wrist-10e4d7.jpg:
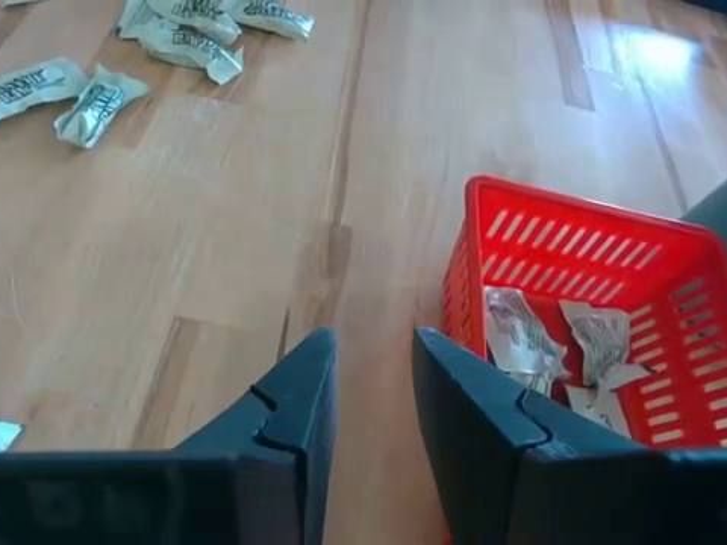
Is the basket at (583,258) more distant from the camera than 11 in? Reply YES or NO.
NO

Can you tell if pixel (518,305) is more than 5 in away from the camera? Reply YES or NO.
YES

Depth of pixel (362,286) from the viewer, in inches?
8.8 in

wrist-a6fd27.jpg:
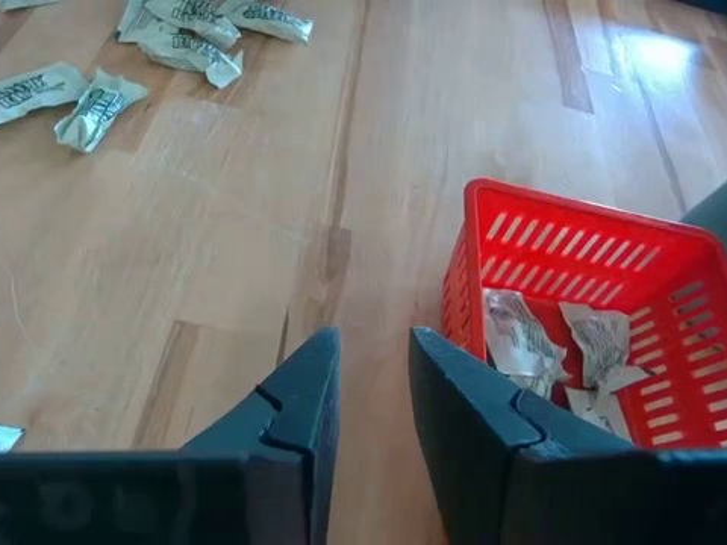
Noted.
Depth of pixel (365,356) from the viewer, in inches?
8.1 in

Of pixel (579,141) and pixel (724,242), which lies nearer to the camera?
pixel (724,242)

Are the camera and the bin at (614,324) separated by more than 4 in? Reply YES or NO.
YES

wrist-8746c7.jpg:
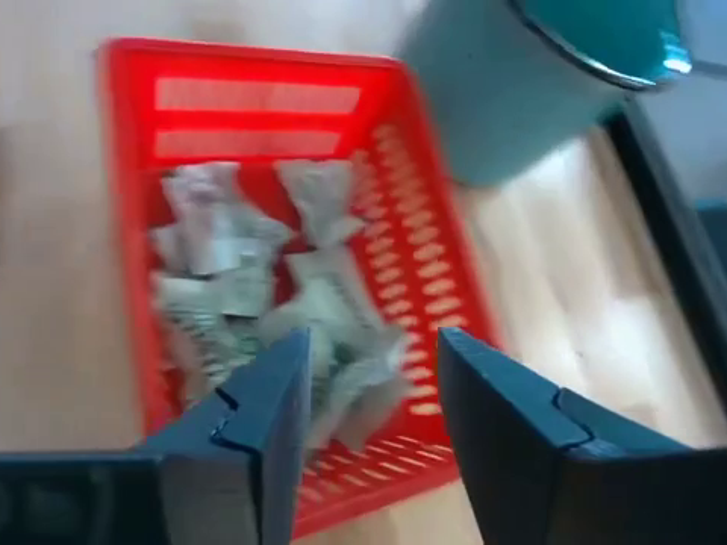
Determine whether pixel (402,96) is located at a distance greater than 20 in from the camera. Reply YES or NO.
NO

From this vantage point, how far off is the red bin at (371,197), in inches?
8.4 in

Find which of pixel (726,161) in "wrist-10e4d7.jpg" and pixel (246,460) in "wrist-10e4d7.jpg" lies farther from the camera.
pixel (726,161) in "wrist-10e4d7.jpg"

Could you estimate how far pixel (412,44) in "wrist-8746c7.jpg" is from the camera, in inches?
9.0 in

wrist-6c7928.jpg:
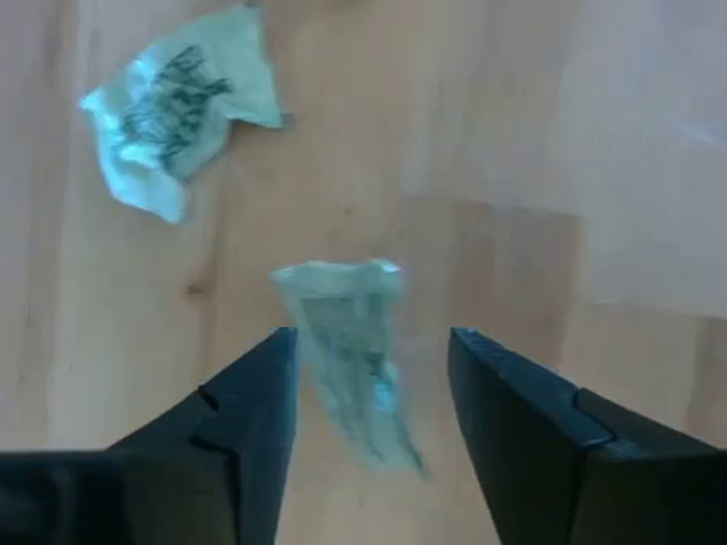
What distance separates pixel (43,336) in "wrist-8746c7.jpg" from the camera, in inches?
6.3 in

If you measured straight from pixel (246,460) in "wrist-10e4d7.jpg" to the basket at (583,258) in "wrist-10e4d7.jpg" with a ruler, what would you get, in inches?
8.4 in

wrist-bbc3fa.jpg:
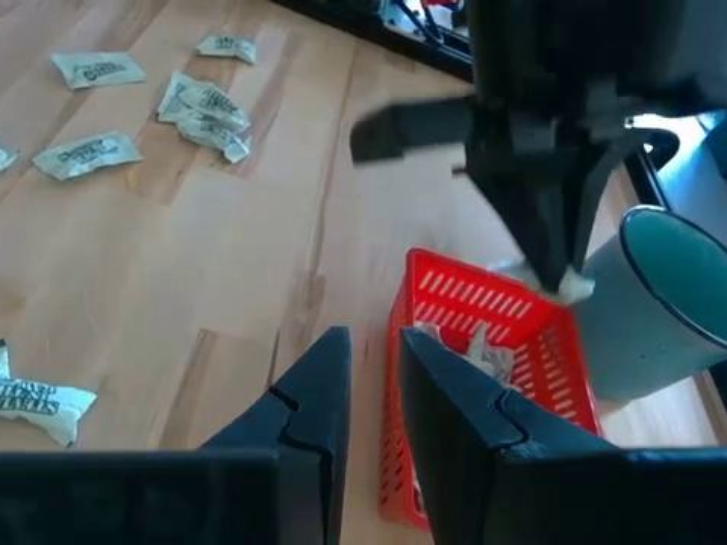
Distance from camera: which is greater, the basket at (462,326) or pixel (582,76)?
the basket at (462,326)

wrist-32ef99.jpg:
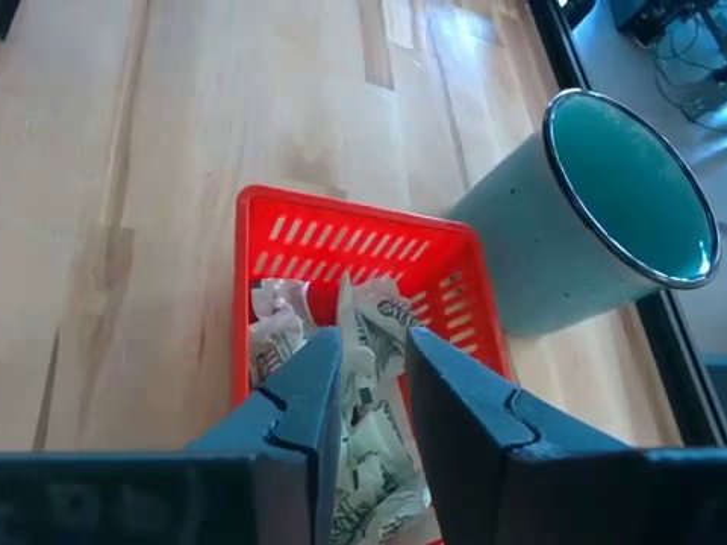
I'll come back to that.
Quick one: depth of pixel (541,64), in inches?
18.1 in

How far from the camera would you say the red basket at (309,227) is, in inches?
8.1 in

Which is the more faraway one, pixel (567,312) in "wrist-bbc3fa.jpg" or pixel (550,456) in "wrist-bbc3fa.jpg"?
pixel (567,312) in "wrist-bbc3fa.jpg"

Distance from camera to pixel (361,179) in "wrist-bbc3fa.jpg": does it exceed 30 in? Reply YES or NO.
NO

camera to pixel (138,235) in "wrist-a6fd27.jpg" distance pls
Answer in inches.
8.2 in

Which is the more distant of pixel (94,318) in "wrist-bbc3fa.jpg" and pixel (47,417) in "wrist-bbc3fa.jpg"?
pixel (94,318) in "wrist-bbc3fa.jpg"

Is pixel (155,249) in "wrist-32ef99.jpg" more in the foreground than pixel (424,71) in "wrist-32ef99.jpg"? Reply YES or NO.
YES

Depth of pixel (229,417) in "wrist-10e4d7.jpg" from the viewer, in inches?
2.6 in

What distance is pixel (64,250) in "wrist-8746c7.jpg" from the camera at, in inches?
6.8 in

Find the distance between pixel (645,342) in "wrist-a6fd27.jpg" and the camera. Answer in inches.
8.9 in

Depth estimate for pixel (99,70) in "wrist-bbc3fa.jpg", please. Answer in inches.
14.1 in

